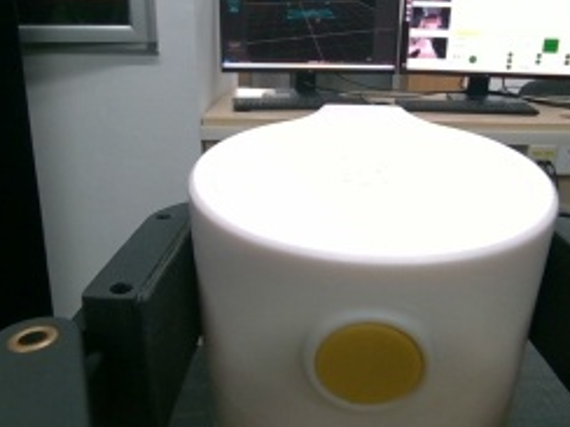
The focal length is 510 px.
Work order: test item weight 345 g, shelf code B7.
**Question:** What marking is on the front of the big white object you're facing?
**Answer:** A yellow round spot

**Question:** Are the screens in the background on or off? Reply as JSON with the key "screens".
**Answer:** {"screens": "on"}

**Question:** Is the gap between the camera and the spot at 456,388 smaller than 0.2 metres?
**Answer:** yep

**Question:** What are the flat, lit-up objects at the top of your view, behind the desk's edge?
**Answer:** They are two computer monitors.

**Question:** camera to the spot at 381,178 distance pls
[m] Reply in plain English.
**Answer:** Roughly 0.079 metres.

**Question:** Depth ordering question: the spot at 10,316 in front of the white cylinder at pixel 370,309 relative to the camera?
**Answer:** nope

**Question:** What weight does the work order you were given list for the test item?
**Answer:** The work order lists a weight of 345 g.

